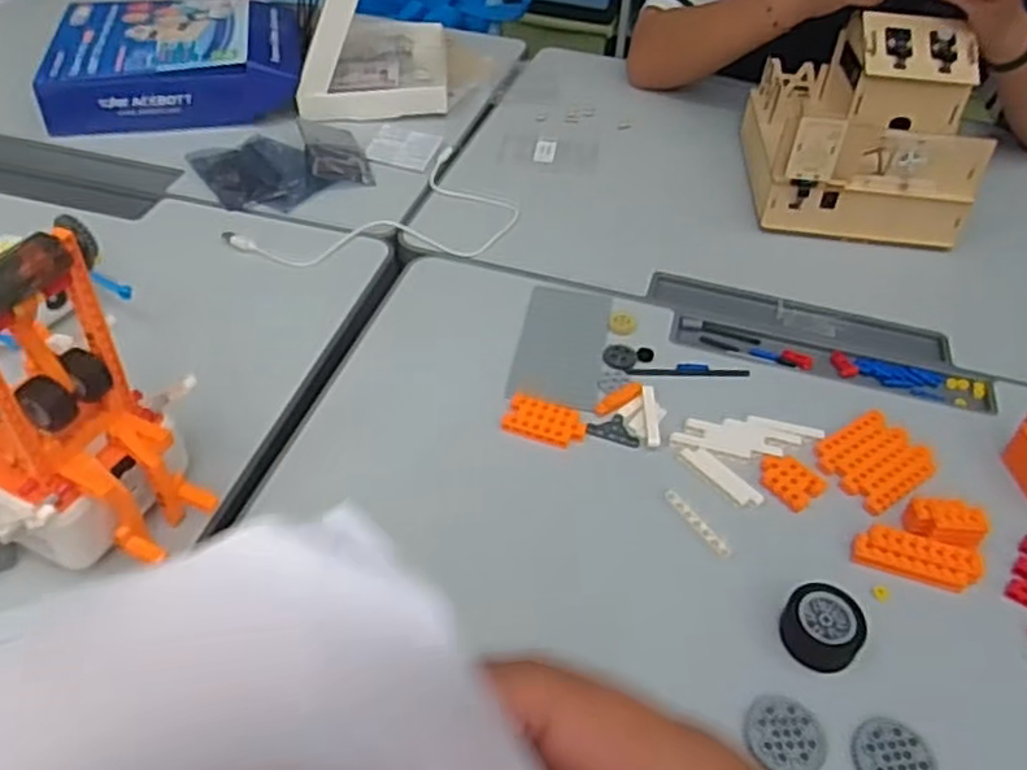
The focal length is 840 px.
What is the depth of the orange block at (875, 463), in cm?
56.1
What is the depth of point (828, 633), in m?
0.45
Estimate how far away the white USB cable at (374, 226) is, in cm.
73.1
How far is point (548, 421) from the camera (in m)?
0.57
